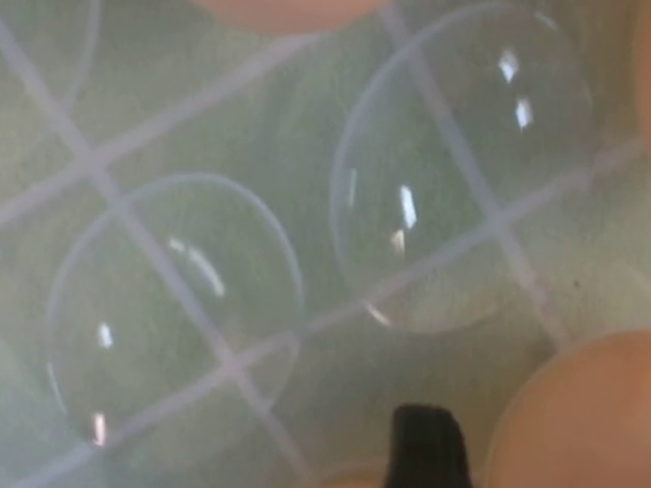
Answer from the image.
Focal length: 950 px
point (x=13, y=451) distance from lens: 15.2 centimeters
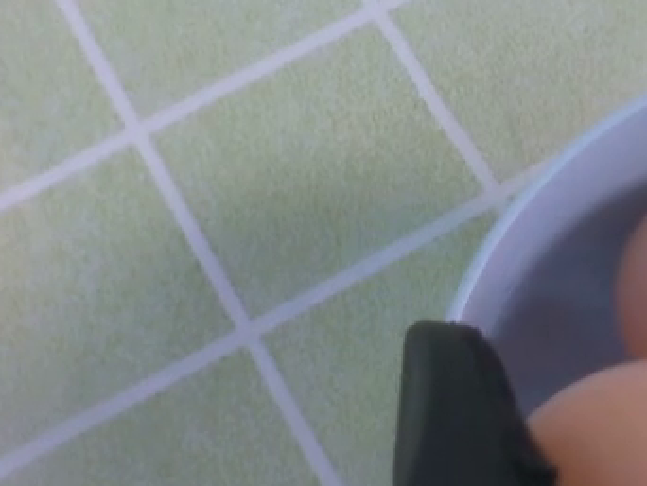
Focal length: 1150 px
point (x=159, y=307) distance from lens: 20.9 centimeters
